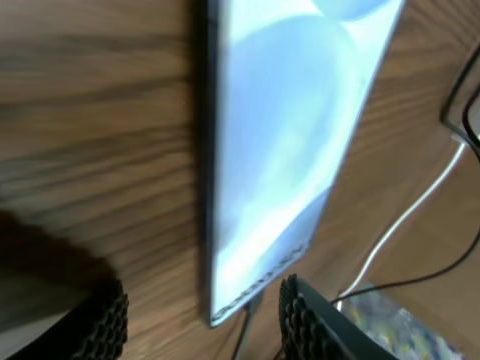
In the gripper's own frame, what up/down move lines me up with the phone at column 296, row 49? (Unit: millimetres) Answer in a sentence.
The TCP, moving up or down in the gripper's own frame to center on the phone at column 296, row 49, needs to go 66 millimetres up.
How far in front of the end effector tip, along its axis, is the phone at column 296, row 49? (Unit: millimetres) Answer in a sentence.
Only counting the approach direction, the phone at column 296, row 49 is forward of the fingertip plane by 11 millimetres.
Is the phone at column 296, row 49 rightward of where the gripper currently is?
yes
